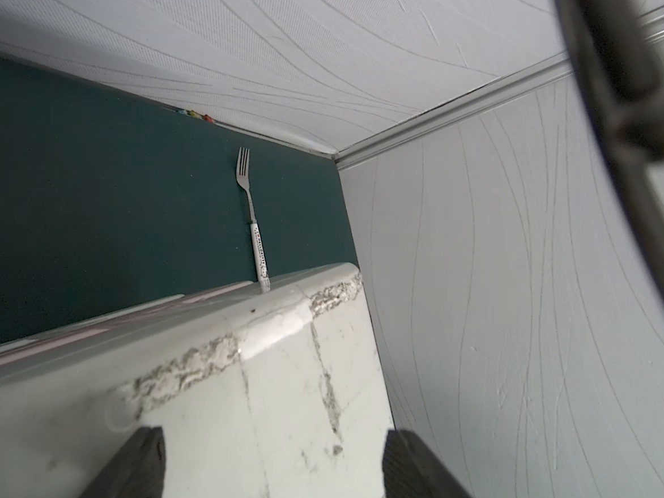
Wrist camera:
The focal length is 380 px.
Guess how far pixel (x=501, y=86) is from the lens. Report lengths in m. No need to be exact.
Approx. 0.64 meters.
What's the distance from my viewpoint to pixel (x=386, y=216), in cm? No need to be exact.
Approx. 76 centimeters.
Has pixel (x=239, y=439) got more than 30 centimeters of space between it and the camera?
No.
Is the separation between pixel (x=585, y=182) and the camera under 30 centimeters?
No.
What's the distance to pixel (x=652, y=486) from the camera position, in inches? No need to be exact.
Approx. 24 inches.
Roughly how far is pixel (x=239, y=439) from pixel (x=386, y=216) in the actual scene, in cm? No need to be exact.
Approx. 67 centimeters.
